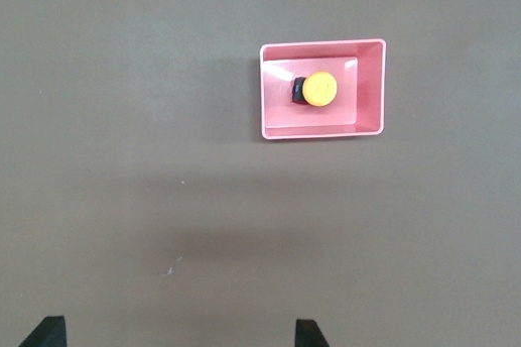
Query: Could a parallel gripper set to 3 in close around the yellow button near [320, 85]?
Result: Yes.
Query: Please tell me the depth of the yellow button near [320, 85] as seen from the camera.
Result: Maybe 44.5 cm.
